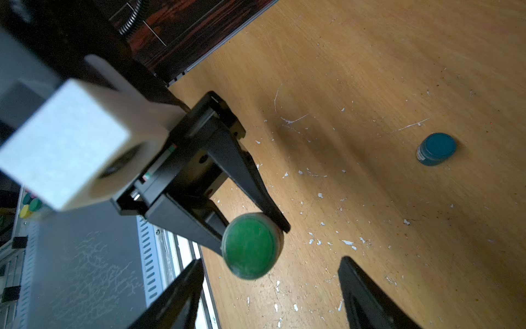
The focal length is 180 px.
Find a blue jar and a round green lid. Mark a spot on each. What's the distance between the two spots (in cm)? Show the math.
Blue jar: at (437, 149), depth ~ 23.4 cm
Round green lid: at (250, 246), depth ~ 9.8 cm
Gap across the image ~ 23.3 cm
Depth gap = 23.4 - 9.8 = 13.6 cm
Straight-line distance = sqrt(gap across the image**2 + depth gap**2) = sqrt(23.3**2 + 13.6**2) = 27.0 cm
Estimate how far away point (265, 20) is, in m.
0.480
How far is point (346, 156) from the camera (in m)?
0.304
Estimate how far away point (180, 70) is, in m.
0.584
